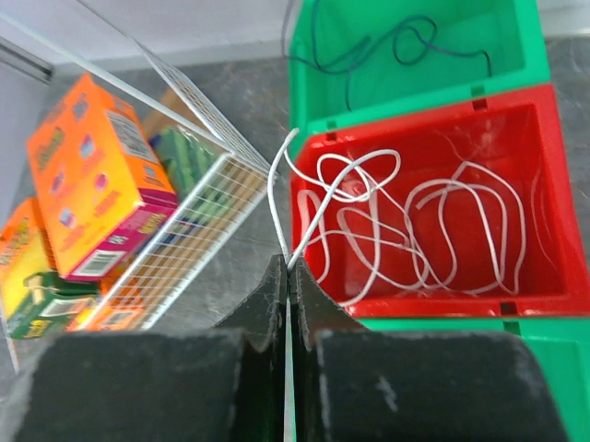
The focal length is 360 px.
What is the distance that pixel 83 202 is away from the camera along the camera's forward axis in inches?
11.14

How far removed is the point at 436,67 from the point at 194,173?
0.712ft

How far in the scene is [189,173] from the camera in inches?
11.79

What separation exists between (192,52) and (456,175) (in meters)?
0.35

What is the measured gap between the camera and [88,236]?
0.902 ft

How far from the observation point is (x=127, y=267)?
0.32 meters

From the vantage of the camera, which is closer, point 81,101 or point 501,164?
point 501,164

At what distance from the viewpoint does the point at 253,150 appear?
35.9 cm

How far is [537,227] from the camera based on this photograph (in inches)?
8.93

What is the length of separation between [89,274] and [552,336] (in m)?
0.32

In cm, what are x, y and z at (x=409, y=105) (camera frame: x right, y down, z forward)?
(7.1, -7.1, 22.0)

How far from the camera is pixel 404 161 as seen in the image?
0.851 feet

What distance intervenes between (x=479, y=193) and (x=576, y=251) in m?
0.10

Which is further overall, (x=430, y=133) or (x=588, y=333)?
(x=430, y=133)

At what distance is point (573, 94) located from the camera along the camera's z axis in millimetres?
250

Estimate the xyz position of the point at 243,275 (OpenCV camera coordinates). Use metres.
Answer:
(-0.047, 0.052, 0.343)

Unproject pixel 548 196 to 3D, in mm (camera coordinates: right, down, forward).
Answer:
(130, -13, 181)

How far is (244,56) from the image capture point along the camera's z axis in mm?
401

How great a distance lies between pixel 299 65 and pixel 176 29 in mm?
213

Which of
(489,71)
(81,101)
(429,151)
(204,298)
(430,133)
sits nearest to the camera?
(430,133)

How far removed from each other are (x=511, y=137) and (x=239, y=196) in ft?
0.72

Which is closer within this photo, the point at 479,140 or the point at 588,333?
the point at 588,333

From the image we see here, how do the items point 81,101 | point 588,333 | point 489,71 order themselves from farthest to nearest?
point 81,101 → point 489,71 → point 588,333
